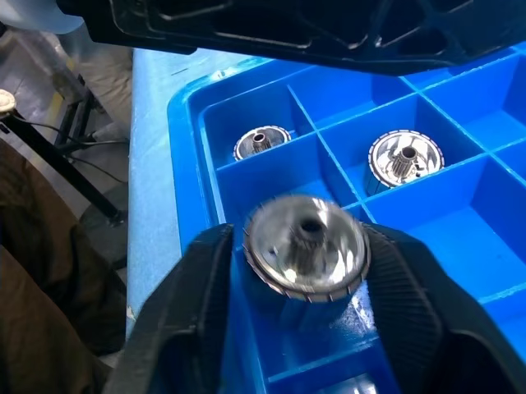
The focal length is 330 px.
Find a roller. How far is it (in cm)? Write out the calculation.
Pixel: (306, 249)
Endpoints: (267, 313), (334, 204)
Size in pixels = √((334 − 267)² + (313 − 204)²) = 128 px
Real size ≈ 3.8 cm
Distance from the camera = focal length × real size / size in pixels = 330 × 3.8 / 128 = 9.8 cm
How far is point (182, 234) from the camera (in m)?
0.13
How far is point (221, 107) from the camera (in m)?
0.19
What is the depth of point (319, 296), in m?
0.09
